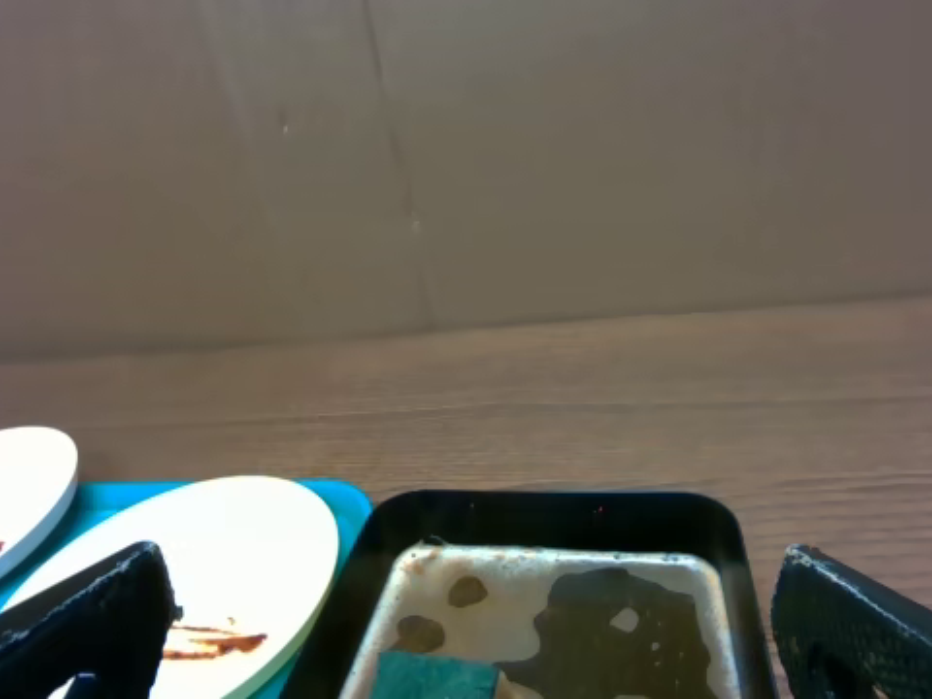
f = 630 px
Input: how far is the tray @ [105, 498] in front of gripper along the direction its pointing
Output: 289 millimeters
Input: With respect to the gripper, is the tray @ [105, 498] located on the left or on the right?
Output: left
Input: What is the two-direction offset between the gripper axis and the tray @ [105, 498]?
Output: left: 261 millimeters / down: 213 millimeters
